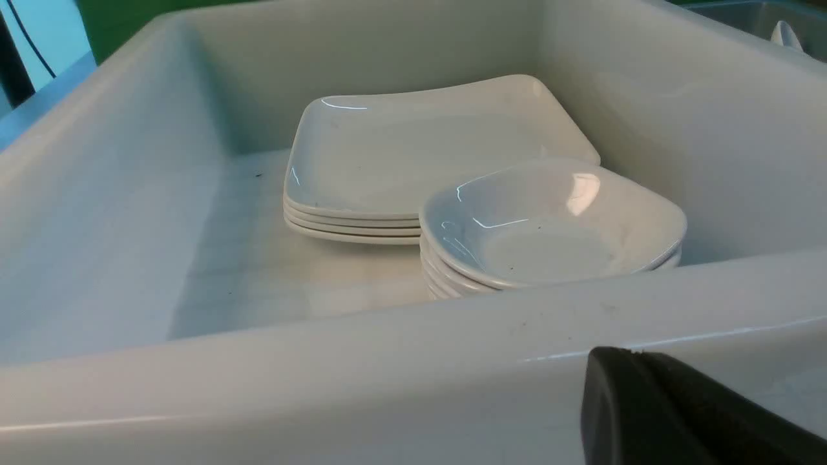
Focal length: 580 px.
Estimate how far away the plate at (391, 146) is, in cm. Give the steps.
Actual size ≈ 22.7 cm
Opposite edges: (288, 167), (582, 133)
Size in the image = √((582 - 288)² + (167 - 133)²) = 296 px
Distance from the camera = focal length · actual size / size in the image = 580 · 22.7 / 296 = 44.5 cm
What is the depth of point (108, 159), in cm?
33.6
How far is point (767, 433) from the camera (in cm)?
8.6
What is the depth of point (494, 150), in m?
0.47
